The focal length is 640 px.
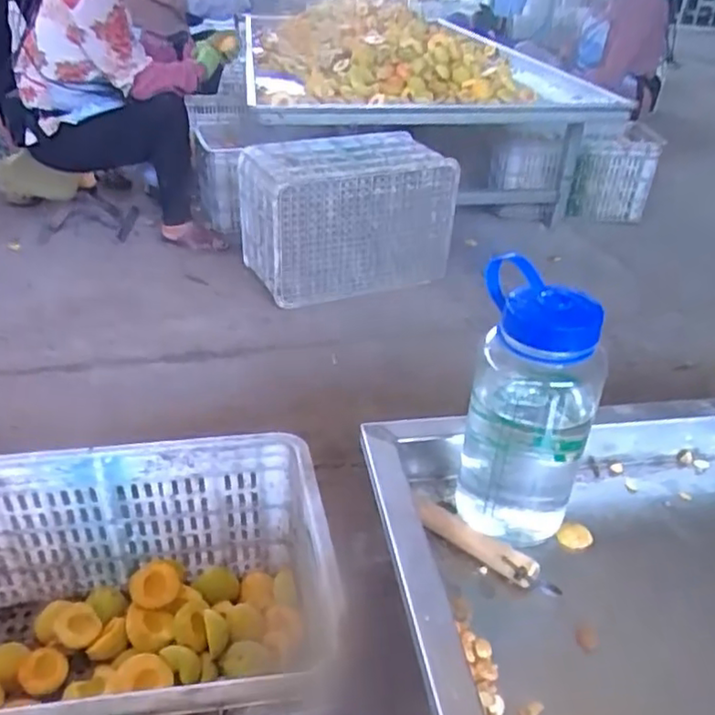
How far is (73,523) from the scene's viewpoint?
837 mm

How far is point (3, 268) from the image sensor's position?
182.9 centimetres

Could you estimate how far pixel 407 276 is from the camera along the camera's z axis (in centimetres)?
179.3

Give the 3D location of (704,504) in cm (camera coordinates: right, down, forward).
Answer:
(31.3, 13.4, 59.7)

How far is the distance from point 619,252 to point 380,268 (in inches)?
28.19

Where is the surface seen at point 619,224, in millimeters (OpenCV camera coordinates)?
(832, -422, 2132)

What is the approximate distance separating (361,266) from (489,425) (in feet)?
3.930

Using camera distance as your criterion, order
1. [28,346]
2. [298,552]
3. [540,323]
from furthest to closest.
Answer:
[28,346] → [298,552] → [540,323]

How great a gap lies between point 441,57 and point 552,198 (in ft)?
1.884

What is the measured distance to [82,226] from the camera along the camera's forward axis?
2.000 metres

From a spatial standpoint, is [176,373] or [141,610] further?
[176,373]

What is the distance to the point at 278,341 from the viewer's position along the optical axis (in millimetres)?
1589

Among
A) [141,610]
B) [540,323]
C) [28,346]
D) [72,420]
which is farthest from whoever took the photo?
[28,346]

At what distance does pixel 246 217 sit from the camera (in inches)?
67.70

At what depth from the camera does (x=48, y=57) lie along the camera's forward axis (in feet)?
5.599

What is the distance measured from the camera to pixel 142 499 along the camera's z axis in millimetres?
834

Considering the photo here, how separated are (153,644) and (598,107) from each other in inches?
74.65

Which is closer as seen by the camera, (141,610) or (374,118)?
(141,610)

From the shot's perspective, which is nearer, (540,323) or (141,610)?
(540,323)

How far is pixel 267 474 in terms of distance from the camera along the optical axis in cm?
86.0

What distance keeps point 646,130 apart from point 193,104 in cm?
167.7

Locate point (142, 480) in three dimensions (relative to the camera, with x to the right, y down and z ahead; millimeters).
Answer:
(-280, 161, 818)

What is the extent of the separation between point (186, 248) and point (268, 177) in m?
0.523
